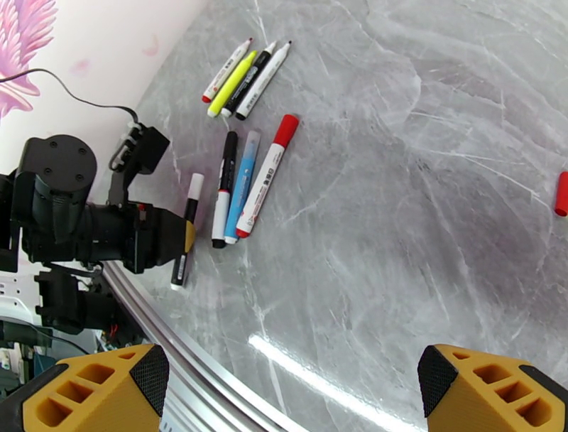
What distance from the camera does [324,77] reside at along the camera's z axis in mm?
335

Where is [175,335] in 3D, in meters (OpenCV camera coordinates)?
(-0.148, 0.150, 0.341)

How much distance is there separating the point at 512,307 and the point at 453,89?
8.63 inches

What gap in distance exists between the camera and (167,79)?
520 millimetres

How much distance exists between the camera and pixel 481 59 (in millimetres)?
244

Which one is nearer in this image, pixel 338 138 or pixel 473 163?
pixel 473 163

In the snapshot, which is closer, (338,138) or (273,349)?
(273,349)

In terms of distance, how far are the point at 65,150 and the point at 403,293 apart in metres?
0.30

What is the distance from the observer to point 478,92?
0.793 feet

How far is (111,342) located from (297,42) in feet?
1.79

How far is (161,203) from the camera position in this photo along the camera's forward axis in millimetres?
415

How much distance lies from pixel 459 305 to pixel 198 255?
29.2 cm

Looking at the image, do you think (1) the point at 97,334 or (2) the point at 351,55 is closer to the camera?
(2) the point at 351,55

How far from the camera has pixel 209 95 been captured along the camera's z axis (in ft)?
1.35

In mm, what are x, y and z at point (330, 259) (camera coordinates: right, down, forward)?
(36, 39, 277)

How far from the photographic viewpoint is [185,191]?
0.39 metres

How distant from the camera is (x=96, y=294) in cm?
38.3
